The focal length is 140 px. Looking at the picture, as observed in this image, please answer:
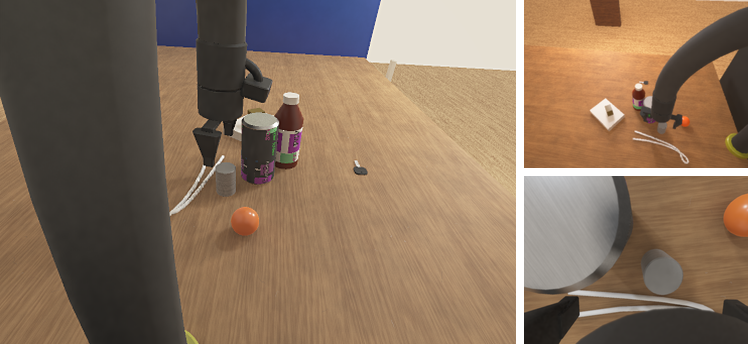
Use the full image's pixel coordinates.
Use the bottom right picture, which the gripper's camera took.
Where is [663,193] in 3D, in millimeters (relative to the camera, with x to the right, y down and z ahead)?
(31, -74, 163)

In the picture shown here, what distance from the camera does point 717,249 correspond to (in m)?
0.177

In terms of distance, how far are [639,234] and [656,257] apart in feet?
0.171

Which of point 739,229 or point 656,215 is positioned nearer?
point 739,229

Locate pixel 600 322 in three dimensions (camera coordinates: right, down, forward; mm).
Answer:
(-49, 85, 196)

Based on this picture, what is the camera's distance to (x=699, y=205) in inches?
6.52

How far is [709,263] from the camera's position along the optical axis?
18.0 centimetres

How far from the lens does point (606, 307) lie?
7.54 inches

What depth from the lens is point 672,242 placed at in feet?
0.572

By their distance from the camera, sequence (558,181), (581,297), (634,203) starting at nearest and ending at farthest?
(558,181) → (634,203) → (581,297)

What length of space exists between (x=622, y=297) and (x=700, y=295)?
10.2cm

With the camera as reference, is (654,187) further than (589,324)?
No

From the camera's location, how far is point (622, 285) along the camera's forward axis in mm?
185

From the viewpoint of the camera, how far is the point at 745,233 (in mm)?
142

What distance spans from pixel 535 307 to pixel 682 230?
0.700 feet

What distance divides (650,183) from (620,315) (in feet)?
0.548

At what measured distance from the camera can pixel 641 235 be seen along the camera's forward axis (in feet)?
0.565
